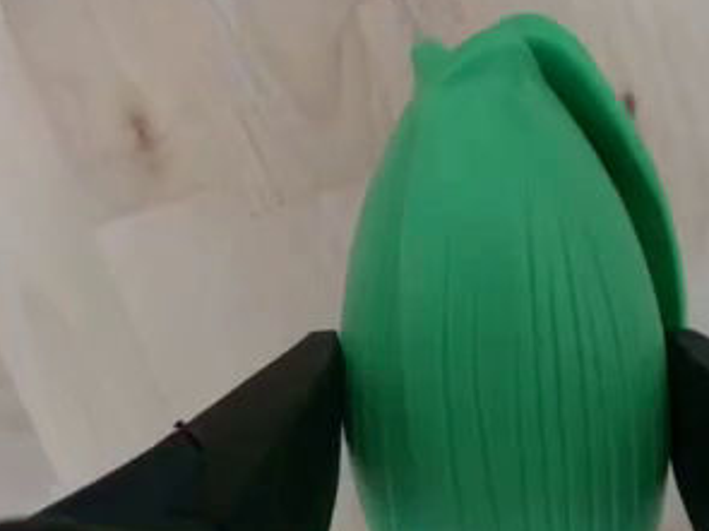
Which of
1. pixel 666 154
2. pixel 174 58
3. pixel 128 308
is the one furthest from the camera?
pixel 128 308

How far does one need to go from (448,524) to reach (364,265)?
0.032m

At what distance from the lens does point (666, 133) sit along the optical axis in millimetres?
190

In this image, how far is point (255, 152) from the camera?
0.216 metres

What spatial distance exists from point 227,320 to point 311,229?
39 millimetres

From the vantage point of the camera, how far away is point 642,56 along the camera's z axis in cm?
18.5

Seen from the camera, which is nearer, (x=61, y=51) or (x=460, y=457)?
(x=460, y=457)

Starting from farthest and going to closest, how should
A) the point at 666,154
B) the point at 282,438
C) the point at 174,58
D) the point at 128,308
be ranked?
the point at 128,308, the point at 174,58, the point at 666,154, the point at 282,438

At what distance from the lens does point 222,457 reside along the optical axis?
7.0cm

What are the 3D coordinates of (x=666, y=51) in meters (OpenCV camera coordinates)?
(0.078, -0.053, 0.184)

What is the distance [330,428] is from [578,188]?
40 mm

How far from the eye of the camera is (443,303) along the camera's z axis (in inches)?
3.49

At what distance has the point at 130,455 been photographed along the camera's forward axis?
25.6 centimetres

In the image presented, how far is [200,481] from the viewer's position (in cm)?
6.6

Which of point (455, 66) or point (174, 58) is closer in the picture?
point (455, 66)

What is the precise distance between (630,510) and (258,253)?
150 millimetres

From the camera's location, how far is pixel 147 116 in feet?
0.719

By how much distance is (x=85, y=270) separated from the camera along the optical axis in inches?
9.40

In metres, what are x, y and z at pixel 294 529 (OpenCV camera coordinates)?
(-0.006, 0.026, 0.079)

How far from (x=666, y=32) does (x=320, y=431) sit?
0.146m

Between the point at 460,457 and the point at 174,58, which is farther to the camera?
the point at 174,58

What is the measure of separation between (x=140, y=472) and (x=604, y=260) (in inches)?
2.13

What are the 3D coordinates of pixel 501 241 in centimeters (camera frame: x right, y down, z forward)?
(1.7, -0.3, 8.7)
